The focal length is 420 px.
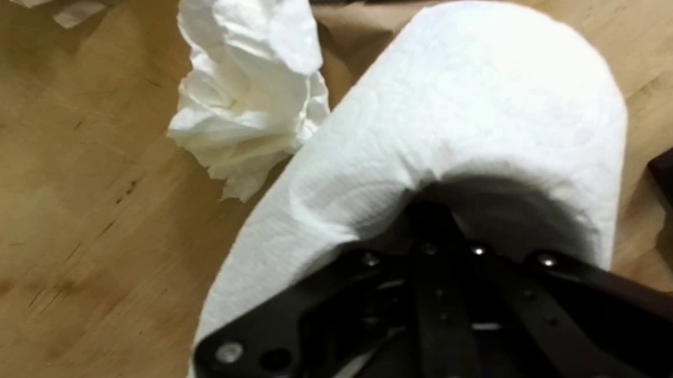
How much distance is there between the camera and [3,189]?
21.4 cm

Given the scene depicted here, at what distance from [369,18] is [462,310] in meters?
0.12

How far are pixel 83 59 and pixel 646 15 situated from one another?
0.817 ft

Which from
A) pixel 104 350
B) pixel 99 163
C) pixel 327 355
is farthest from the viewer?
pixel 104 350

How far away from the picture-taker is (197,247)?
23.3 cm

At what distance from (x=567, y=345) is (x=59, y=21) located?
0.21 m

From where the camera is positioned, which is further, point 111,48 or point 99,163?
point 99,163

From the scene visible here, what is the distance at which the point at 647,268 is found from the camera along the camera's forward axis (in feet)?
0.80

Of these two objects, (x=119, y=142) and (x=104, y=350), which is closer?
(x=119, y=142)

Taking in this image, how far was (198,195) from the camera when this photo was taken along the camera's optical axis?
0.22 metres

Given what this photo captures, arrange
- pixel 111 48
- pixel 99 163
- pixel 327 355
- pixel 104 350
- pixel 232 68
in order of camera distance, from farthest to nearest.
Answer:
pixel 104 350
pixel 99 163
pixel 111 48
pixel 232 68
pixel 327 355

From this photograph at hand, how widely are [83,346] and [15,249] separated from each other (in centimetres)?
7.5

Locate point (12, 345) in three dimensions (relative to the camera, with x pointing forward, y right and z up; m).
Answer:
(0.262, -0.197, -0.095)

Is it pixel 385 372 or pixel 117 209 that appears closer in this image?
pixel 385 372

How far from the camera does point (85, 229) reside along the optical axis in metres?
0.23

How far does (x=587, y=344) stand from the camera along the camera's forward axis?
0.08 metres

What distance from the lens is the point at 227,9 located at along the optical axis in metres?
0.14

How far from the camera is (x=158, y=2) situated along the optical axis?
0.578ft

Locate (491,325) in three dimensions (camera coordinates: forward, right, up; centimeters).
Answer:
(9.7, 3.6, -3.2)

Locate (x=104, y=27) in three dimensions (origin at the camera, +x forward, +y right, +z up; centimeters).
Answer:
(18.0, -9.8, 6.8)

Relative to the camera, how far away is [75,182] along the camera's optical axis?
0.21 metres

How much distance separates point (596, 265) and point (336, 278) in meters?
0.08

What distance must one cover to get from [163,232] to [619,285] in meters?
0.20
